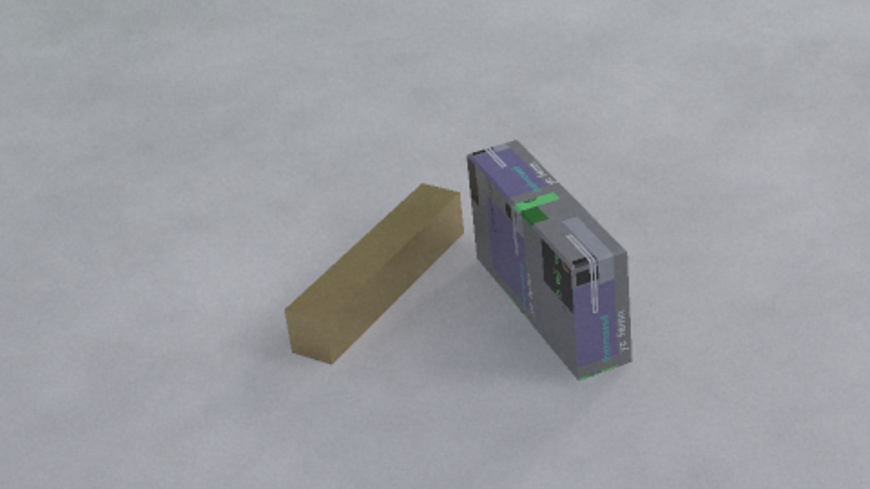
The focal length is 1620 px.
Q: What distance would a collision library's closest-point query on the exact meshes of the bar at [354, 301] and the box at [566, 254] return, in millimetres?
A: 12
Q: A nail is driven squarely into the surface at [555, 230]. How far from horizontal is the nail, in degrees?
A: 89
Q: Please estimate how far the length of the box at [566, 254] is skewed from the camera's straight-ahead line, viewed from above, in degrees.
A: 19
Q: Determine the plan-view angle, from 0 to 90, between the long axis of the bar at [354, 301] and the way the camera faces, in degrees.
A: 35
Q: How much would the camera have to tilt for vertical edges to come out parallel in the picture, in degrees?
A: 34
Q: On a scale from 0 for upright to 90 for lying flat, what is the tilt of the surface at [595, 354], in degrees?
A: 0
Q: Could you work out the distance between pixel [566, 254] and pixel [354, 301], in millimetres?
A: 72
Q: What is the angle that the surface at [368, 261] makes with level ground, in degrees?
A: 1
